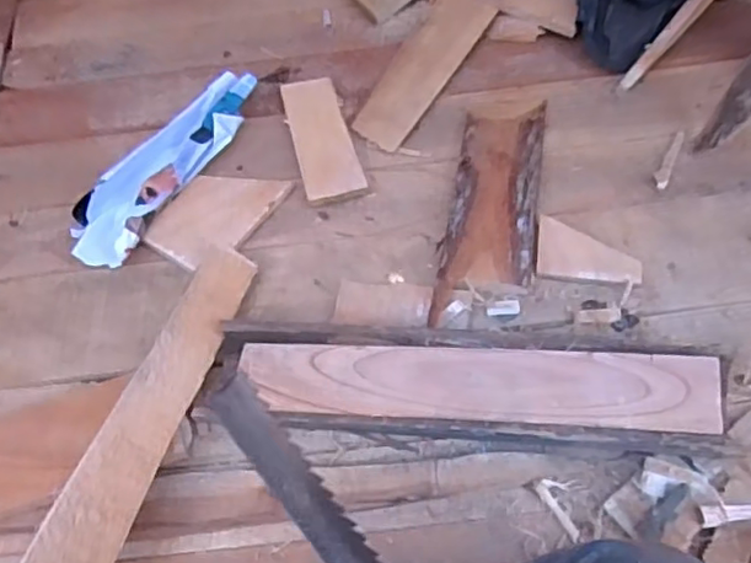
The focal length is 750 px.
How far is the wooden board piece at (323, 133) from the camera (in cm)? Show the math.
Edge pixels: (307, 80), (338, 198)
Physical size ≈ 13.2 cm
Size in the image = √((338 - 307)² + (198 - 80)²) = 122 px
Depth = focal length · physical size / size in the image = 750 · 13.2 / 122 = 81.1 cm
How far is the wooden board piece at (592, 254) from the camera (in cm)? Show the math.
Edge pixels: (536, 253), (641, 263)
Physical size ≈ 9.9 cm
Size in the image = √((641 - 536)² + (263 - 253)²) = 105 px
Depth = focal length · physical size / size in the image = 750 · 9.9 / 105 = 70.7 cm
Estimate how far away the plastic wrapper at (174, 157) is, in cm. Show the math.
Edge pixels: (244, 74), (78, 261)
Physical size ≈ 26.4 cm
Size in the image = √((244 - 78)² + (261 - 74)²) = 250 px
Depth = focal length · physical size / size in the image = 750 · 26.4 / 250 = 79.2 cm
